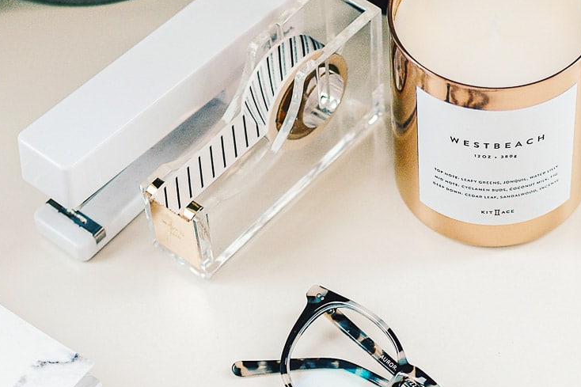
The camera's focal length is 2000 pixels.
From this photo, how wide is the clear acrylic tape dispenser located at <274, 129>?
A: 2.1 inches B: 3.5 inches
A: 2.1 inches
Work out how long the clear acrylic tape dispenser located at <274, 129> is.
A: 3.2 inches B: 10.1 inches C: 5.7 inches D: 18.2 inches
C: 5.7 inches
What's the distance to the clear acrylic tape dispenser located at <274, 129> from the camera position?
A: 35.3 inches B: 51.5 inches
A: 35.3 inches
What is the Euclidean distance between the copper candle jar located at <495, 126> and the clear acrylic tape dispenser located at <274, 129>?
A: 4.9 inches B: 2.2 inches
A: 4.9 inches
